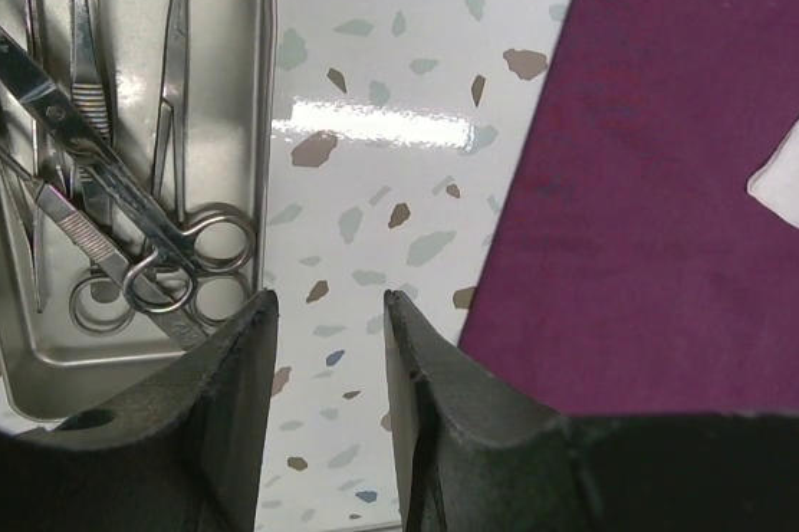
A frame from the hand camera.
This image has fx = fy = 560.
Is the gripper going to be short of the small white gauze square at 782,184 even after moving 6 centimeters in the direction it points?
Yes

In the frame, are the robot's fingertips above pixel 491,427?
Yes.

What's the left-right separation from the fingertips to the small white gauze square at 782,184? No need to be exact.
Probably 23 centimeters right.

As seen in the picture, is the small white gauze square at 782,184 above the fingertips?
Yes.

